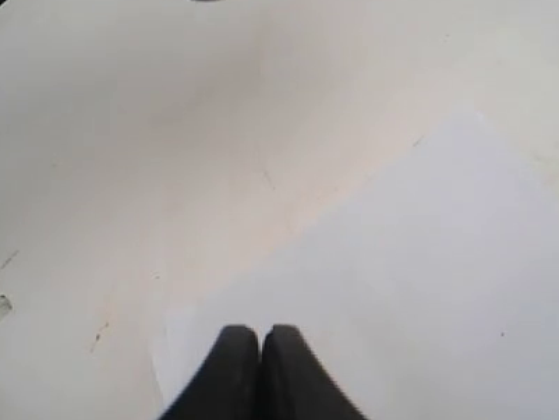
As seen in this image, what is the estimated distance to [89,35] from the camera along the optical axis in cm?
66.5

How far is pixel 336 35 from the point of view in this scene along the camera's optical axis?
1.519ft

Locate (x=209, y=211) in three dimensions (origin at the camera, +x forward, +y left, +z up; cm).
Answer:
(44.4, 4.5, -0.1)

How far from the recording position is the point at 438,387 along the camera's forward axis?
0.986 feet

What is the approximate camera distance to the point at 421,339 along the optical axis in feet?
1.04

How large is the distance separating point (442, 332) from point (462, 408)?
35 millimetres

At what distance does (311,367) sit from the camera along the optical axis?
0.326 ft

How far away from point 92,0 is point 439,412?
22.37 inches

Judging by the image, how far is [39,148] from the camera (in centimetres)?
60.9

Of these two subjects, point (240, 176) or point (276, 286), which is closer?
point (276, 286)

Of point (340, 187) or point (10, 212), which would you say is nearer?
point (340, 187)

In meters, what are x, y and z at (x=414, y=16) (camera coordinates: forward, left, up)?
(0.431, -0.083, 0.120)

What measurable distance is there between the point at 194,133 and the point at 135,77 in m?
0.12

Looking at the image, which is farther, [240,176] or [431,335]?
[240,176]

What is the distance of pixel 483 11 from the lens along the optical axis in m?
0.40

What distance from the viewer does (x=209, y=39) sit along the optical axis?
0.55m

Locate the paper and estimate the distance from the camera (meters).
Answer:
[476,330], 0.304 meters

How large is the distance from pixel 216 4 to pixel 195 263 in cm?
24.5
